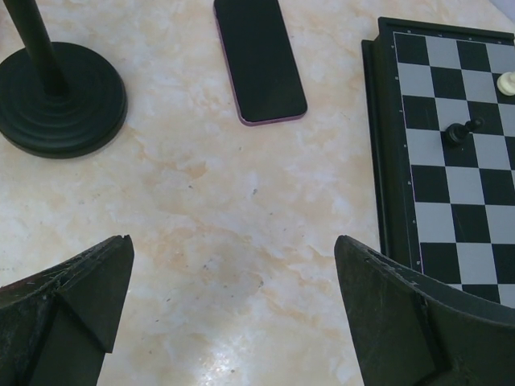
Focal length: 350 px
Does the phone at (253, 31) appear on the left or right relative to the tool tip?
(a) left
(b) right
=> (b) right
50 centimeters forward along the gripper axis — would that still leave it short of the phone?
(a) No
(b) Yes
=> (a) No
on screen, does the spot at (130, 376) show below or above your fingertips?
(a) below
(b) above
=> (a) below
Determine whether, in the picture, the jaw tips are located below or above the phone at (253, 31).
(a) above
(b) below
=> (b) below
